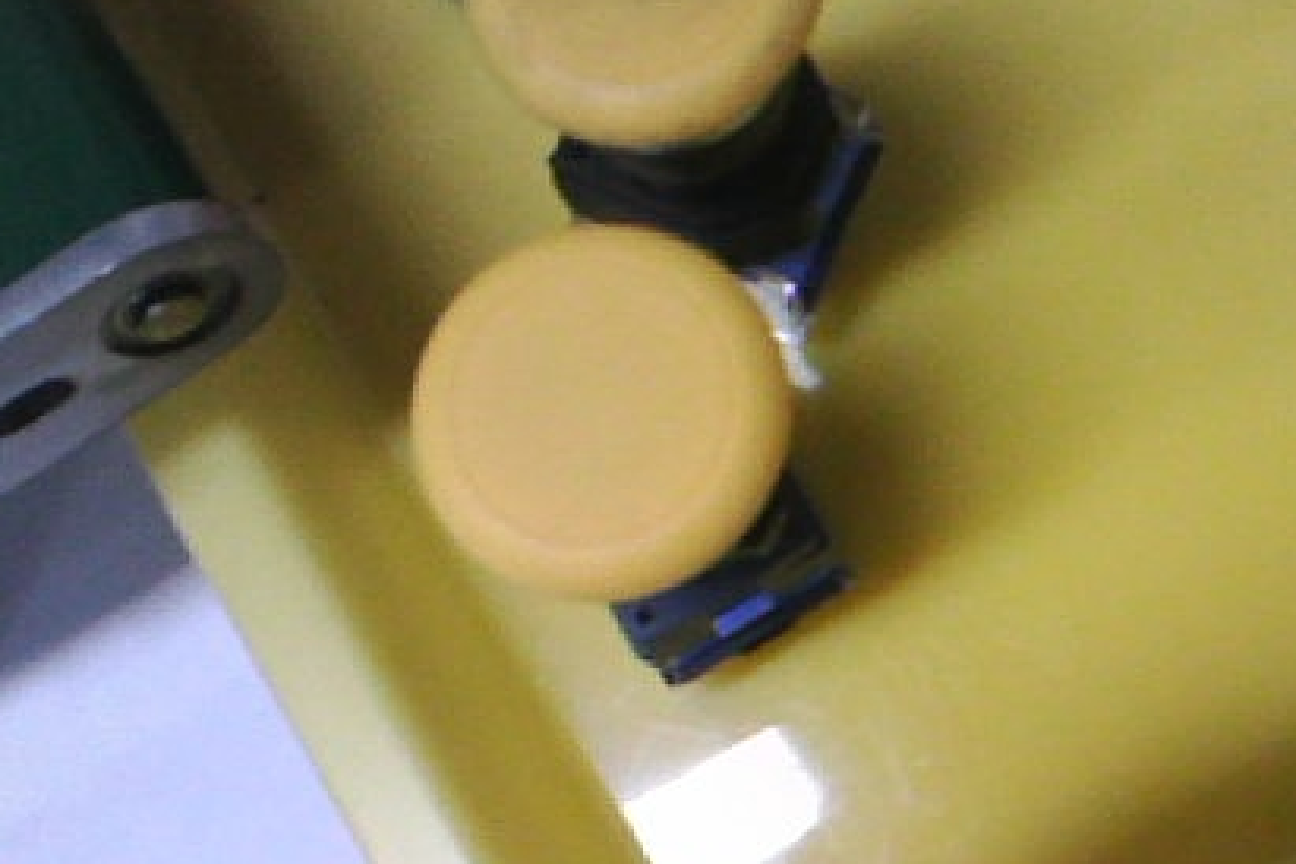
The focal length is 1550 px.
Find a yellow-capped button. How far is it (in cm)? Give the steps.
Location: (600, 408)
Endpoints: (469, 547), (734, 282)
Size in pixels = √((734 - 469)² + (547 - 282)²) = 375 px
Actual size ≈ 3.8 cm
Depth = focal length · actual size / size in pixels = 1550 · 3.8 / 375 = 15.7 cm
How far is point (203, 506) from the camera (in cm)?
20.8
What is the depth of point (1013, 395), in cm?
23.3
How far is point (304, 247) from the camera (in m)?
0.244
